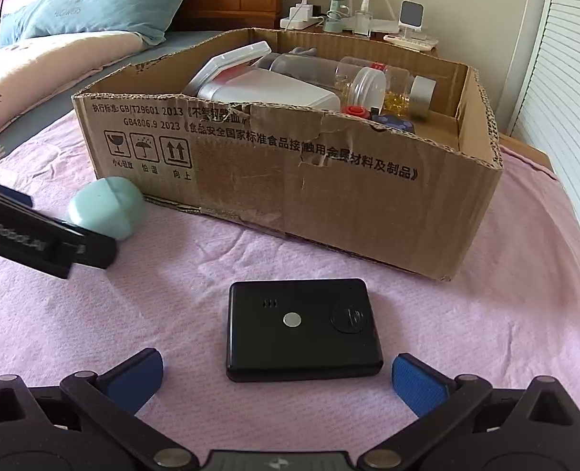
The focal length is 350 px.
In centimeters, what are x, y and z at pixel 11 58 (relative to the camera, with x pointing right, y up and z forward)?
(-70.2, 48.4, 61.5)

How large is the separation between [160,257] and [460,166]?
16.0 cm

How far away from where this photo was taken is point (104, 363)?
14.1 centimetres

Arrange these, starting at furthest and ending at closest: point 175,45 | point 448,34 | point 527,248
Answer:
point 448,34 > point 175,45 > point 527,248

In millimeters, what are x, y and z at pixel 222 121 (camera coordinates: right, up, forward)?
(-32, 56, 165)

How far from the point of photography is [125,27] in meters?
0.815

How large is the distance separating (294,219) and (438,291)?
0.088 m

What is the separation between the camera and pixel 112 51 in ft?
2.466

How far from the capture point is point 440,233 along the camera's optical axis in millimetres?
158

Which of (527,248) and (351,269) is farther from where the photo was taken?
(527,248)

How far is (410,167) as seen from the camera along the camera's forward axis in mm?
144

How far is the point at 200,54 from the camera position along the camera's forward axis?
0.985 feet

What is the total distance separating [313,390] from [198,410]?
4.9 cm

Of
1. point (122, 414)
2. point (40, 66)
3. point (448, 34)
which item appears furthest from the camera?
point (448, 34)

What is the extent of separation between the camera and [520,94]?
97.3 cm

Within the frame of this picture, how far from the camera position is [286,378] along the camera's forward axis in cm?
14.0

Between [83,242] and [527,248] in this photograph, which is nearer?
[83,242]

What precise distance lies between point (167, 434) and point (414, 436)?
10.3 cm

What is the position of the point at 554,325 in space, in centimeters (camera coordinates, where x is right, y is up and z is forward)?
(15.8, -4.8, 16.3)

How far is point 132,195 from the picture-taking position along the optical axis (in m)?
0.197

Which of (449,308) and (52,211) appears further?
(52,211)

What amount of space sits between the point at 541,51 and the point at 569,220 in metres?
0.974

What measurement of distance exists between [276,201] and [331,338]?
7.7 centimetres
